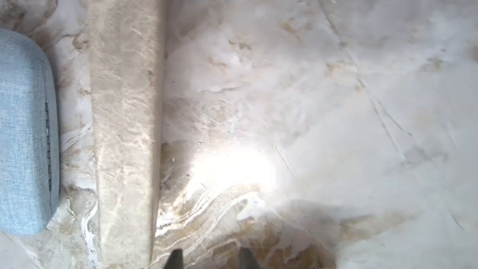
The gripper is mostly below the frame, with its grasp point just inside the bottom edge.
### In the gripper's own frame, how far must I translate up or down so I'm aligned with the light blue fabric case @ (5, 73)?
Up 43 millimeters.

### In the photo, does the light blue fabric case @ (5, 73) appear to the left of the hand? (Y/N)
Y.

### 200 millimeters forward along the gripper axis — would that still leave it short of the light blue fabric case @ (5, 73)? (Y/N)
N.

